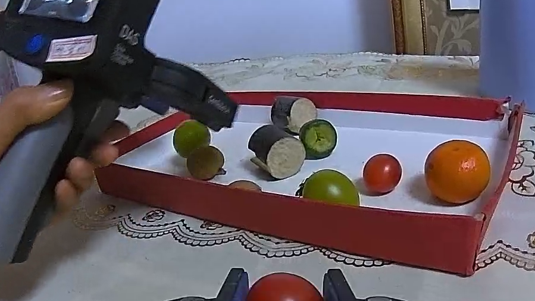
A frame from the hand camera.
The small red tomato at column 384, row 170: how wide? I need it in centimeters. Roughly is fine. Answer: 3 cm
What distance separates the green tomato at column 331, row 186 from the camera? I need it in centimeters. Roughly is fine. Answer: 26 cm
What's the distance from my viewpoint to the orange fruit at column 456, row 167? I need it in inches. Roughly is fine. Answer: 10 in
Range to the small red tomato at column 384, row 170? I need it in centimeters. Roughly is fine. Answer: 30 cm
